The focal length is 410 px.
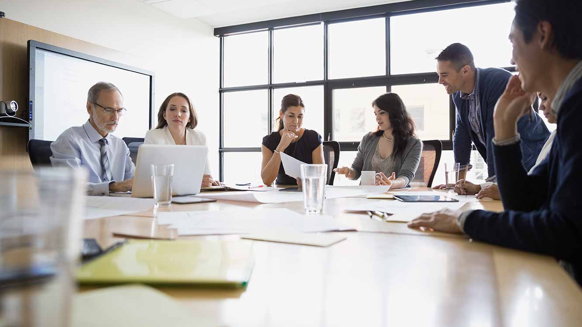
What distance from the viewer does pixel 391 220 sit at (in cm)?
107

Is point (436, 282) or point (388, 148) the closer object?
point (436, 282)

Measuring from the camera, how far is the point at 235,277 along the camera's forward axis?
0.51m

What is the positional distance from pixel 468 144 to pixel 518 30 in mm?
1979

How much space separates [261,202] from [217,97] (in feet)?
15.6

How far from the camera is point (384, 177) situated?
2.32 m

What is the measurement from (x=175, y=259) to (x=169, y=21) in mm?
5100

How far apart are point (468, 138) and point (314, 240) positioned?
7.89 ft

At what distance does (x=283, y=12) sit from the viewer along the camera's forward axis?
17.4ft

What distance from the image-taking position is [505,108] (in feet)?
3.84

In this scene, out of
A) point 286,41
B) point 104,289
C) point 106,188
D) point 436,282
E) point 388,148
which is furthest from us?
point 286,41

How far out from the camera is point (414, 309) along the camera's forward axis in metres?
0.45

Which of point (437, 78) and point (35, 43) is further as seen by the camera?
point (437, 78)

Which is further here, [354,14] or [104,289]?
[354,14]

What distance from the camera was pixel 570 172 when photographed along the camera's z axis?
0.75 meters

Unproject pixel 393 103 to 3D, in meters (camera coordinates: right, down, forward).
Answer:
(0.77, -0.45, 3.05)

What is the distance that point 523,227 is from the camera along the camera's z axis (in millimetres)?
732

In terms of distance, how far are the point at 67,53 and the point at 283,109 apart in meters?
2.05

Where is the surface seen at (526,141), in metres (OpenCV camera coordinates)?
(1.34, -0.12, 2.33)

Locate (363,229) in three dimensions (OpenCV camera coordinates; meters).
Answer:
(0.17, 0.15, 0.95)

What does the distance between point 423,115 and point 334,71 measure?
1.27m

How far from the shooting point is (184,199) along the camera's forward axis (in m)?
1.52

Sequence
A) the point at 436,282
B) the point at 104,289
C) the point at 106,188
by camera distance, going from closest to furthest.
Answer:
the point at 104,289 → the point at 436,282 → the point at 106,188
